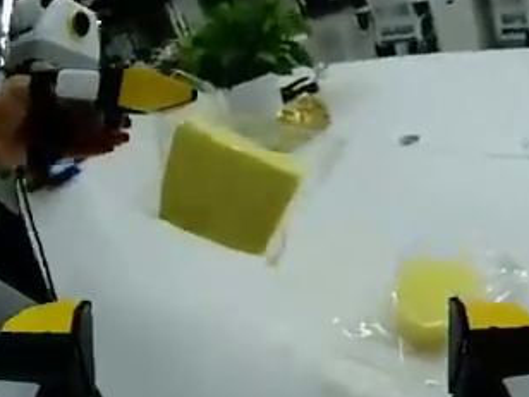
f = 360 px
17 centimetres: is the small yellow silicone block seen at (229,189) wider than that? No
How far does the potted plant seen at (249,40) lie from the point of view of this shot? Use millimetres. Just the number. 846
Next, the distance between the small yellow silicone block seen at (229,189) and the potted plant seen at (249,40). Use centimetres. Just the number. 69.7
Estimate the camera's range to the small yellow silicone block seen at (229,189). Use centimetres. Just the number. 20.6
